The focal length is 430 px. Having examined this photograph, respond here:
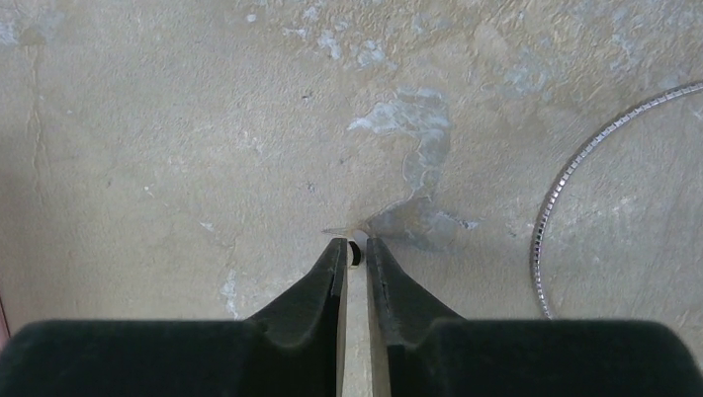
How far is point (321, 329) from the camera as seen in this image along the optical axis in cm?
7.6

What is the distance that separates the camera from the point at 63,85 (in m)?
0.164

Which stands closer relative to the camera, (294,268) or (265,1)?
(265,1)

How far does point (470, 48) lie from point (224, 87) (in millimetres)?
84

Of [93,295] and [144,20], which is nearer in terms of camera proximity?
[144,20]

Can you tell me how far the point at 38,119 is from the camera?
170mm

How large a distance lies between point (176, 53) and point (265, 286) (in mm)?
92

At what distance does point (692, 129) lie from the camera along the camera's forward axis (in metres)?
0.127

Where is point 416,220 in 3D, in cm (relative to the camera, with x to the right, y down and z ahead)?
(2.3, 0.8, 15.1)

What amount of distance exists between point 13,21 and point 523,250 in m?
0.203

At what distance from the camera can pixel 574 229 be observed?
0.141 metres

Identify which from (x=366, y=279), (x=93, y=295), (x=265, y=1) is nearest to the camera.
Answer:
(x=265, y=1)

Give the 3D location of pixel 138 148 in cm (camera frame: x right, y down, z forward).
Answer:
(-8.1, -1.9, 16.5)

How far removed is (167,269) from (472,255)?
0.399 feet

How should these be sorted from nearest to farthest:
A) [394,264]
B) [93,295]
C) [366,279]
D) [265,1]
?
[394,264]
[265,1]
[366,279]
[93,295]

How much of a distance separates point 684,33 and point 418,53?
0.076 m

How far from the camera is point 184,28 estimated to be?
149mm

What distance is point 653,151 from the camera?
0.428 feet

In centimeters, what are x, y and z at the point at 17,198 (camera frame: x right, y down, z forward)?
(-14.1, 0.0, 18.3)

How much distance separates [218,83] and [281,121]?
0.086ft

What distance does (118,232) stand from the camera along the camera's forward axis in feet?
0.582

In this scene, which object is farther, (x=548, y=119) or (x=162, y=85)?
(x=162, y=85)

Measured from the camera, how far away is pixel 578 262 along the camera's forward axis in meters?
0.144
